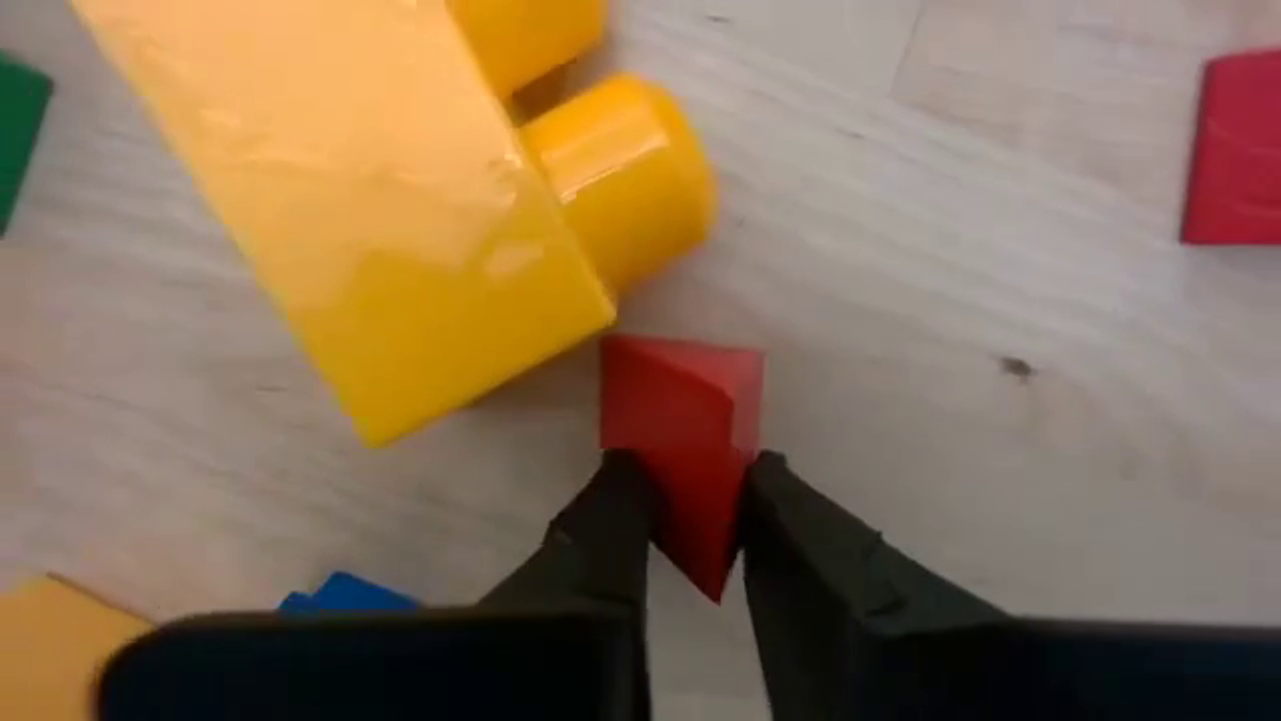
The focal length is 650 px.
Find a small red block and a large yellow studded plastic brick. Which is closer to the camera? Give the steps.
Small red block: pixel (1233, 179), depth: about 9.9 cm
Large yellow studded plastic brick: pixel (447, 237), depth: about 7.2 cm
Comparison: 7.2 < 9.9
Answer: large yellow studded plastic brick
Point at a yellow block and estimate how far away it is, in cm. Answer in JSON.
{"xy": [65, 631], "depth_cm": 11.6}
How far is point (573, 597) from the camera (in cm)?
6.0
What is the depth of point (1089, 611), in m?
0.12
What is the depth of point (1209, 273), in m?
0.11
